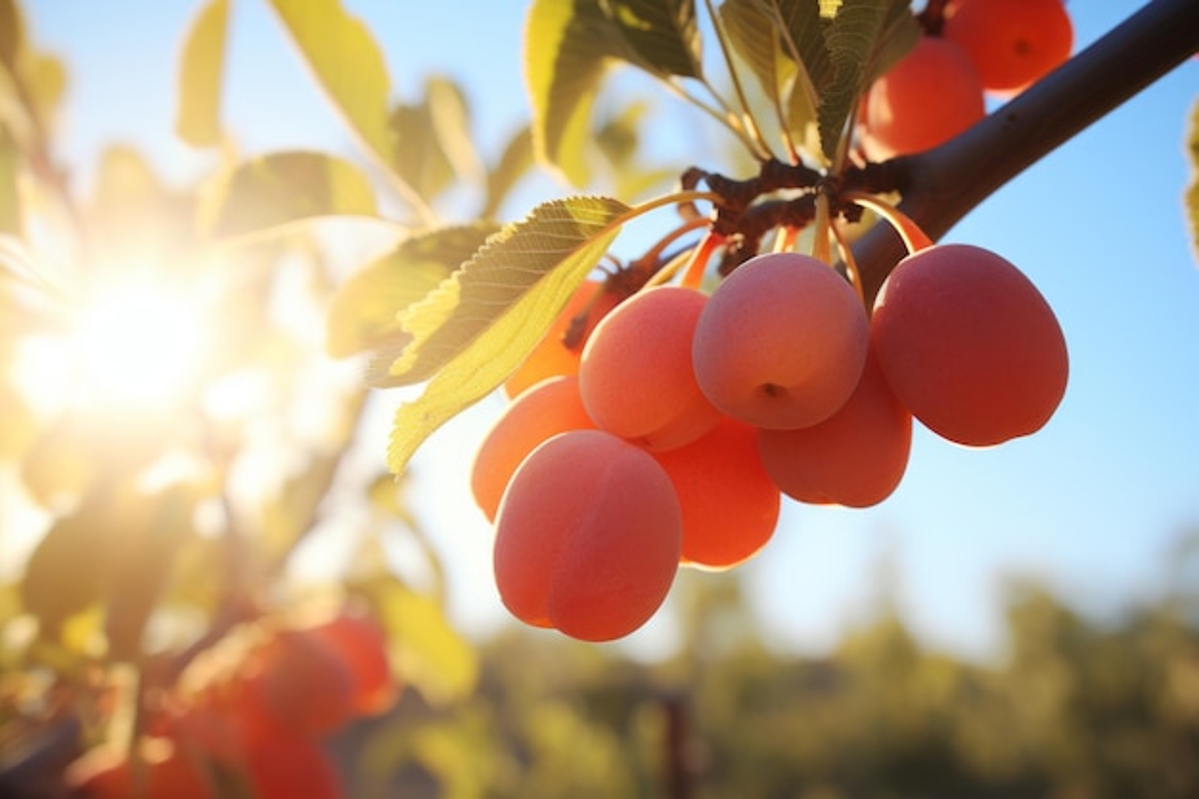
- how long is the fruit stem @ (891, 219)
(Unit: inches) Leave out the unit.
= 1.1
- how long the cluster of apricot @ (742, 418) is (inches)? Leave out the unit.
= 4.8
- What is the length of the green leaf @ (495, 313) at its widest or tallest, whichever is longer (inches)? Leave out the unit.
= 2.9
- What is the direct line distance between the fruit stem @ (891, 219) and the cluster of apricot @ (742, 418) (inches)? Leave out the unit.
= 2.5
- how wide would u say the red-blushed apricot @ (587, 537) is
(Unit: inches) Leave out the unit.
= 1.5
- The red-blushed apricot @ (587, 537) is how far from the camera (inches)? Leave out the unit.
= 11.6
